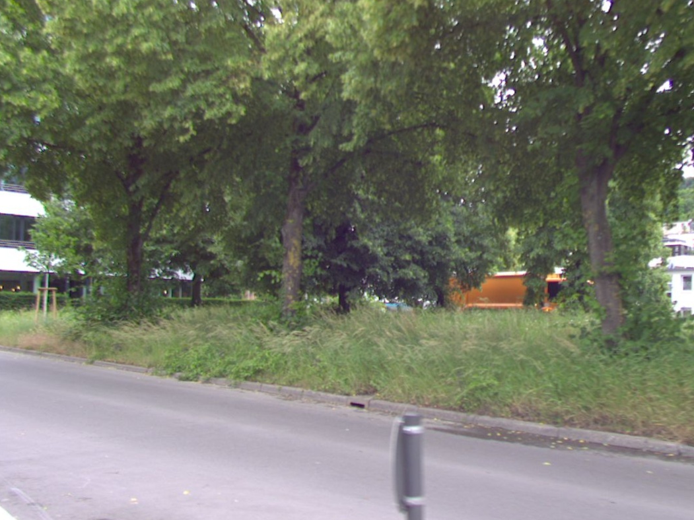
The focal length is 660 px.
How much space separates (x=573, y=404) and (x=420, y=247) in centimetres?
1766

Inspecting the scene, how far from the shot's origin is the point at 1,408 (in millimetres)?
11186

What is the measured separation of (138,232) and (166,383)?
756 centimetres

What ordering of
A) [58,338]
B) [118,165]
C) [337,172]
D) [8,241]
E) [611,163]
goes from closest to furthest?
1. [611,163]
2. [337,172]
3. [58,338]
4. [118,165]
5. [8,241]

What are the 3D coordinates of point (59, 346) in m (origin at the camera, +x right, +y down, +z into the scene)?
(-8.30, 2.45, 19.95)

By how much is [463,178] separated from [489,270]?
44.0 feet

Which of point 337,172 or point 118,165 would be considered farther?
point 118,165

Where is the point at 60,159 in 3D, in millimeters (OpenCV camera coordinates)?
(-8826, -3014, 21626)

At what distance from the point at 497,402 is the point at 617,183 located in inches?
150

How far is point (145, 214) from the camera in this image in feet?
67.1

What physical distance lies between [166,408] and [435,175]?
8.89 meters

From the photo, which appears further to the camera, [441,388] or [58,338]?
[58,338]

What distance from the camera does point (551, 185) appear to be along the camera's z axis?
11954mm

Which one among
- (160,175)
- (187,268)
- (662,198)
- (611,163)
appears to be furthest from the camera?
(187,268)

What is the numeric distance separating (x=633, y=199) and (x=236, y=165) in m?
9.54

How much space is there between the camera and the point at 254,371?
41.9 feet

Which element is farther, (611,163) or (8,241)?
(8,241)

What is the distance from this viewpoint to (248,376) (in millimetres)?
12951

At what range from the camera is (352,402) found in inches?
418

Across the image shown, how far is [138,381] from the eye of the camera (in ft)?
49.2

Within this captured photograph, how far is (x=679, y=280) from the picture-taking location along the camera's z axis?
217ft

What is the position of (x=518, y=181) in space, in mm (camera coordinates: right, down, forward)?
(3418, -1509, 12884)

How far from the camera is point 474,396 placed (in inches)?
363
